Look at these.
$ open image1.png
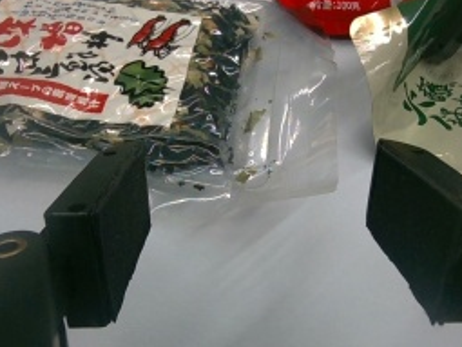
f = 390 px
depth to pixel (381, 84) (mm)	213
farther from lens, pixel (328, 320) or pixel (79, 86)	pixel (79, 86)
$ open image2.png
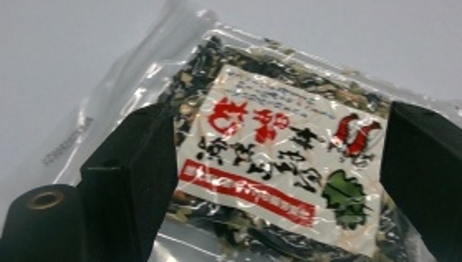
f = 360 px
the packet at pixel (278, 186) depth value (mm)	198
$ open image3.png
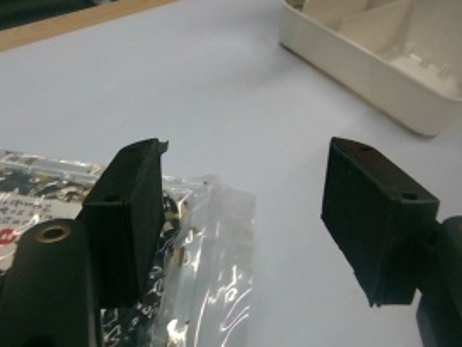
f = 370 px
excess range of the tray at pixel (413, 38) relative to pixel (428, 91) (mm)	126
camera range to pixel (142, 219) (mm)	87
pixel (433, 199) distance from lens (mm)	79
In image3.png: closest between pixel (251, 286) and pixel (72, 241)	pixel (72, 241)
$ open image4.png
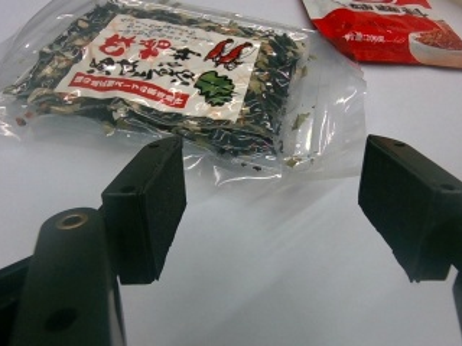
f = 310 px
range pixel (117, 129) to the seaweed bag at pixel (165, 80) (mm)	48
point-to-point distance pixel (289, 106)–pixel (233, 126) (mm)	46
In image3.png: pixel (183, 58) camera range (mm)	403
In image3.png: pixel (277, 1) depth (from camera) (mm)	538
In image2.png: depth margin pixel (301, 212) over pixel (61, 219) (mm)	122
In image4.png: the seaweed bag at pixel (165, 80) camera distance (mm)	212
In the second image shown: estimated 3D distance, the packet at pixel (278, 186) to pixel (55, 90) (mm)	160
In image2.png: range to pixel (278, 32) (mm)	296
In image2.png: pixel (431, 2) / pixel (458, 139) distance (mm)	323
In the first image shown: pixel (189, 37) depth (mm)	234
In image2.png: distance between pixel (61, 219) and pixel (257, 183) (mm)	138
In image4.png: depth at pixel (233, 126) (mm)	190
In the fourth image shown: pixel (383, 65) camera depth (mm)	264
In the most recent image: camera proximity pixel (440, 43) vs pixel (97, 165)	pixel (97, 165)
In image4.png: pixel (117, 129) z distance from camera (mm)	190
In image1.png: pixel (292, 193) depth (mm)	182
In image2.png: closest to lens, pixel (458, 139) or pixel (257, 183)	pixel (458, 139)
